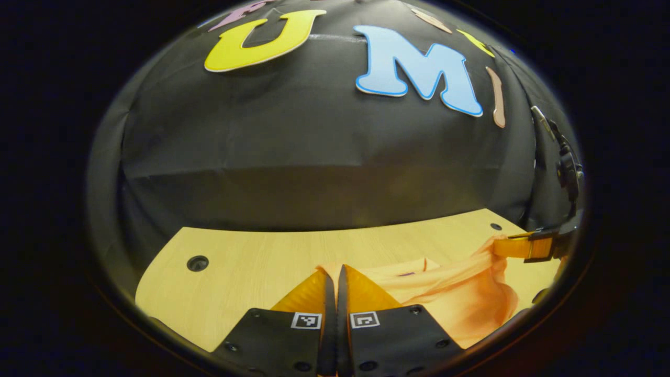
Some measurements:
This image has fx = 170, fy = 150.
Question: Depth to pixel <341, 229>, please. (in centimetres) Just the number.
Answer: 41.3

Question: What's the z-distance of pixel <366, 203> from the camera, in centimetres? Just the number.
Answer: 39.1

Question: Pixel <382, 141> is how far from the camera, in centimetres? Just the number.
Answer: 33.7

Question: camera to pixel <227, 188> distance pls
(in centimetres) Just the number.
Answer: 33.1

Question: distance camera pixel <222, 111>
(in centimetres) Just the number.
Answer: 27.1

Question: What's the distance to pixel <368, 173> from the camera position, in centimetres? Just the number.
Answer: 36.0

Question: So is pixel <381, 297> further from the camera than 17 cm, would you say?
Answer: Nope.

